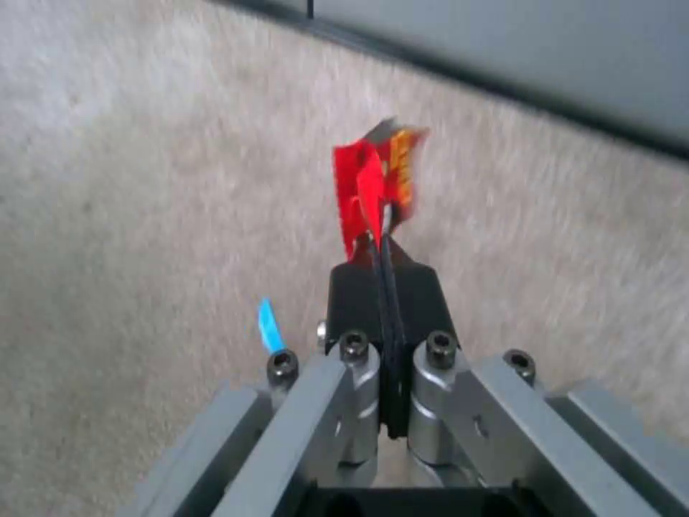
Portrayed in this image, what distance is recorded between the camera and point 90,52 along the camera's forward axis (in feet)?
1.15

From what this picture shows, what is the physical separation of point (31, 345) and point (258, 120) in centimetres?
21.9

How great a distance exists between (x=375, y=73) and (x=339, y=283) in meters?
0.32

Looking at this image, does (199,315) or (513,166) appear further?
(513,166)

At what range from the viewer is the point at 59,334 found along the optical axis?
0.23 meters

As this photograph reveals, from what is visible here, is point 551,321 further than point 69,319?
Yes

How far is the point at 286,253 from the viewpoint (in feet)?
0.90

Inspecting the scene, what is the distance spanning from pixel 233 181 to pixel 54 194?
0.447 ft

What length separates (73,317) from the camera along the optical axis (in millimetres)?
231

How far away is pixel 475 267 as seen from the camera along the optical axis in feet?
0.96

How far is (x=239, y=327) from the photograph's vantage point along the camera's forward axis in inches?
9.50

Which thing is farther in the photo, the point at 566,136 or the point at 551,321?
the point at 566,136

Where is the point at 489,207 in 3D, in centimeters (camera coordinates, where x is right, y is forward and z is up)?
(13.6, 32.6, 3.6)

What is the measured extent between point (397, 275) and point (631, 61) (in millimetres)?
367

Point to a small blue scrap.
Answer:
(268,325)

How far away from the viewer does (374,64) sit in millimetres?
400

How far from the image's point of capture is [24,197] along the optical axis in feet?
0.87

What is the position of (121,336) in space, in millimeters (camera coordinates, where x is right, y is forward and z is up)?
(-147, 226, -38)
